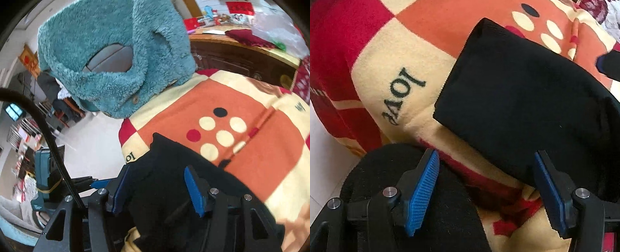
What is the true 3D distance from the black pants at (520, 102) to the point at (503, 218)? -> The point at (503, 218) lies at a distance from the black pants at (520, 102) of about 11.8 centimeters.
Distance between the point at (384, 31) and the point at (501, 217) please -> distance from the point at (384, 31) to the point at (501, 217) is roughly 20.6 centimeters
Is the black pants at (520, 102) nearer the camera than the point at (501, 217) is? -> yep
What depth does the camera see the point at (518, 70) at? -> From the lens, the point at (518, 70) is about 14.9 centimeters away.
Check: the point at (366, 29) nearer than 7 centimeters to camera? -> nope
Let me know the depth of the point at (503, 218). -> In camera coordinates, the point at (503, 218) has a depth of 18.3 centimeters.
